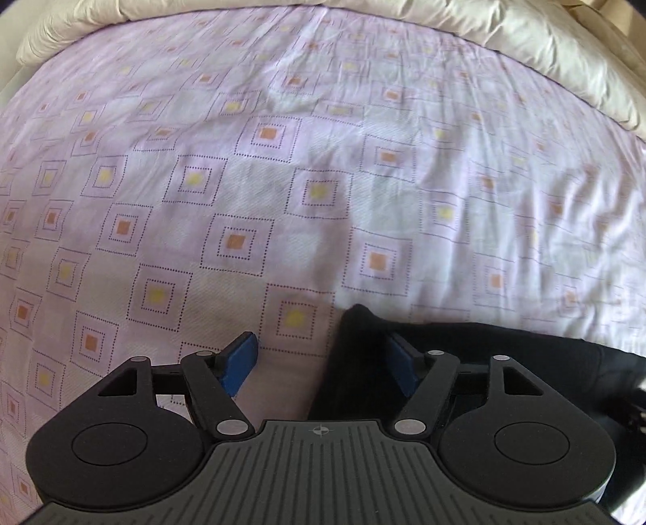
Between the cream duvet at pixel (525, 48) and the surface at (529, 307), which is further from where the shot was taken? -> The cream duvet at pixel (525, 48).
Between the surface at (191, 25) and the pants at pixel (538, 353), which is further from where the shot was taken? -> The surface at (191, 25).
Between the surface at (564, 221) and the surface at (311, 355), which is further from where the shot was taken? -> The surface at (564, 221).
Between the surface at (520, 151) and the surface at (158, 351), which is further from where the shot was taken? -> The surface at (520, 151).
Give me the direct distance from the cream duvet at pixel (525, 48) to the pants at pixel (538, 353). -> 17.0 inches.
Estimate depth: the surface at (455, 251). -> 7.2 inches.
